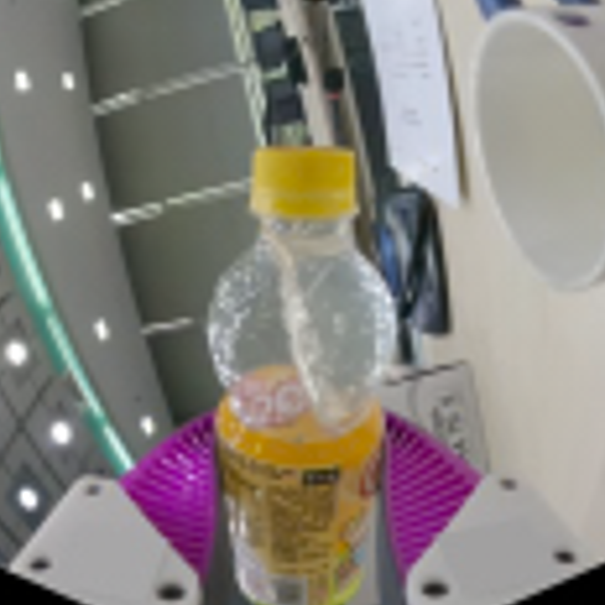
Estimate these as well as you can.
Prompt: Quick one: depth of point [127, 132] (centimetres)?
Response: The estimated depth of point [127, 132] from the camera is 476.0 cm.

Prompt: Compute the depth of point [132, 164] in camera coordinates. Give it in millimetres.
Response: Point [132, 164] lies at roughly 4859 mm from the camera.

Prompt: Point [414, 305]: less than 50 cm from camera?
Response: no

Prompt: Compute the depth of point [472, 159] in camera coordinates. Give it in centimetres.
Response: Point [472, 159] appears at a camera distance of 36.4 cm.

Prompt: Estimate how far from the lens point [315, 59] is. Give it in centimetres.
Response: In this image, the depth of point [315, 59] is roughly 144.3 cm.

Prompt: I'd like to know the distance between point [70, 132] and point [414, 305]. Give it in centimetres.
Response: Point [70, 132] and point [414, 305] are 456.1 cm apart.

